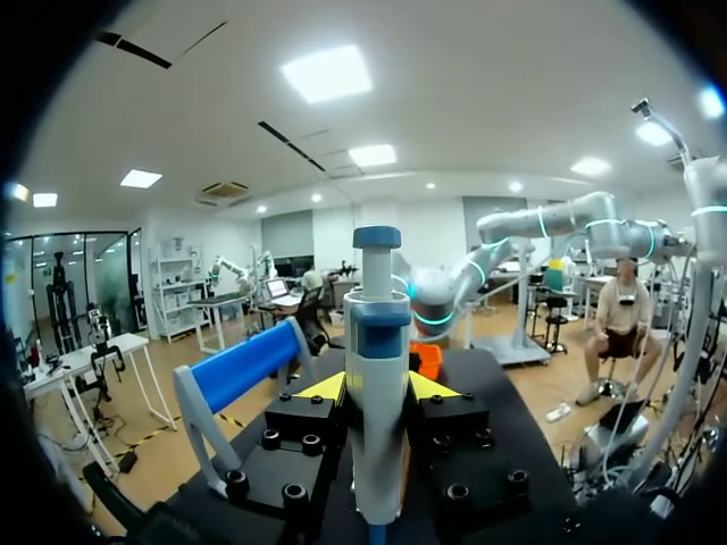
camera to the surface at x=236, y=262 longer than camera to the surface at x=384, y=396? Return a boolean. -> True
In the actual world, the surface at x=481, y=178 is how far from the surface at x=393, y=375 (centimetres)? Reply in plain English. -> The direct distance between the surface at x=481, y=178 and the surface at x=393, y=375 works out to 472.1 cm.
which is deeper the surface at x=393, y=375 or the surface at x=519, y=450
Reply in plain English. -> Of the surface at x=393, y=375 and the surface at x=519, y=450, the more remote from the camera is the surface at x=519, y=450.
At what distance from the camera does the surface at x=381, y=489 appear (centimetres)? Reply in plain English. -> The distance from the camera to the surface at x=381, y=489 is 8.4 cm.
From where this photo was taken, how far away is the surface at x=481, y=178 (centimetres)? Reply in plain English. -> The distance from the camera to the surface at x=481, y=178 is 387.9 cm.
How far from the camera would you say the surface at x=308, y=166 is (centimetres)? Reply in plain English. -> Looking through the camera, the surface at x=308, y=166 is about 327.1 cm away.
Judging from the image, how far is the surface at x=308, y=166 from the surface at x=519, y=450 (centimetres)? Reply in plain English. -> The distance separating the surface at x=308, y=166 and the surface at x=519, y=450 is roughly 385.7 cm.
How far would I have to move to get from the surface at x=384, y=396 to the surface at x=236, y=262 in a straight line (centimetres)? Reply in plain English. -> The segment joining the surface at x=384, y=396 and the surface at x=236, y=262 has a length of 625.5 cm.
